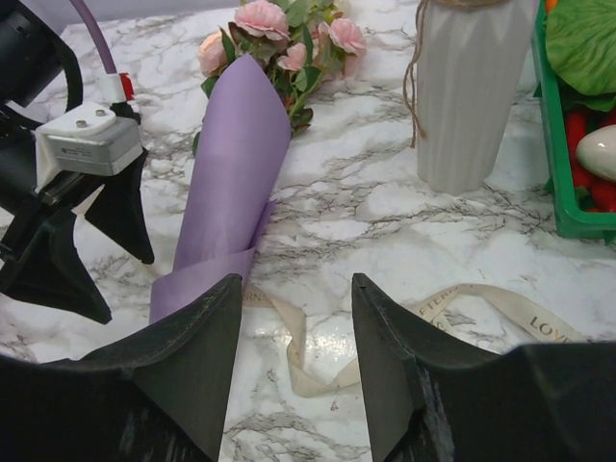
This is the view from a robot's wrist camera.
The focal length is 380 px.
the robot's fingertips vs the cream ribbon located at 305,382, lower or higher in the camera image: Higher.
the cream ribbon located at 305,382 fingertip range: 252 mm.
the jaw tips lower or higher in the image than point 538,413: Higher.
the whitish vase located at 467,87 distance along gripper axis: 181 mm.
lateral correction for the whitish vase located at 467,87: Right by 124 mm.
